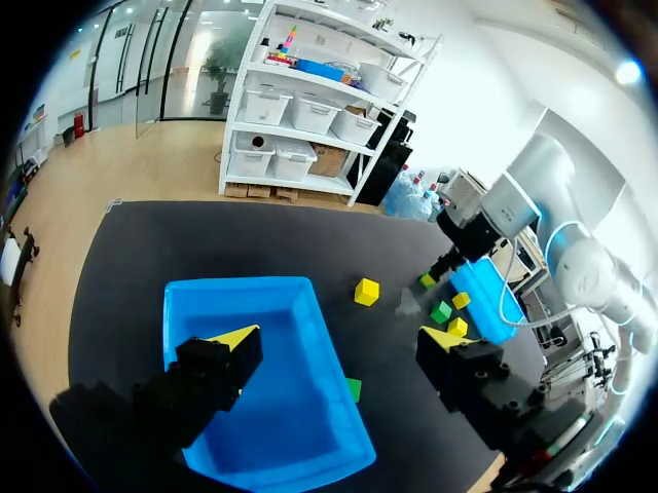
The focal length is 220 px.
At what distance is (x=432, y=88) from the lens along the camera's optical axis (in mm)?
1675

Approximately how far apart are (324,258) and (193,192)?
143.6 centimetres

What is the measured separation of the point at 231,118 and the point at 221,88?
172.1cm

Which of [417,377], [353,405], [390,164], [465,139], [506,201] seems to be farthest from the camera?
[465,139]

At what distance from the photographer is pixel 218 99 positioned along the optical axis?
195.4cm

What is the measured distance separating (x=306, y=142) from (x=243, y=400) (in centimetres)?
172.4

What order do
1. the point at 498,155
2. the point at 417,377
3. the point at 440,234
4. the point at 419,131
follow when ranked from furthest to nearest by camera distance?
the point at 498,155 > the point at 419,131 > the point at 440,234 > the point at 417,377

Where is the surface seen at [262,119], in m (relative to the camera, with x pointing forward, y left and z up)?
(1.118, 0.477, 0.823)

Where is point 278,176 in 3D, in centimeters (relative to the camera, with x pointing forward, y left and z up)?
(147.1, 44.2, 54.4)

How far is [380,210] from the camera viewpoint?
6.666 feet

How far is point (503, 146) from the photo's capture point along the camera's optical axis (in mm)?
2429

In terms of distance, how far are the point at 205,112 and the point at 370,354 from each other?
3.19 meters

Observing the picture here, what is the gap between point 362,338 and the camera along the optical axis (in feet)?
1.00

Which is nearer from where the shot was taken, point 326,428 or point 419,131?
point 326,428

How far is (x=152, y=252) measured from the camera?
0.24 m

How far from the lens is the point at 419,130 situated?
2079 mm

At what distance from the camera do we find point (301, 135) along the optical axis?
1.26 metres

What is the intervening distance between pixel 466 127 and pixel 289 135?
7.621 ft

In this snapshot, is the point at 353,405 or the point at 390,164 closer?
the point at 353,405

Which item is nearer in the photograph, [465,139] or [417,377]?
[417,377]

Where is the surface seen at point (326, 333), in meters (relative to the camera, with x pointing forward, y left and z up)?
(0.220, 0.013, -0.088)

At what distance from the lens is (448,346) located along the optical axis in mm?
80

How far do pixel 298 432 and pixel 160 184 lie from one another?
180.7 centimetres
